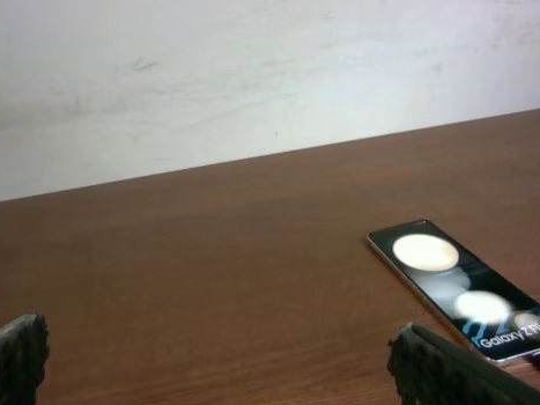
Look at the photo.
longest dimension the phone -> 6.5 inches
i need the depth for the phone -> 11.1 inches
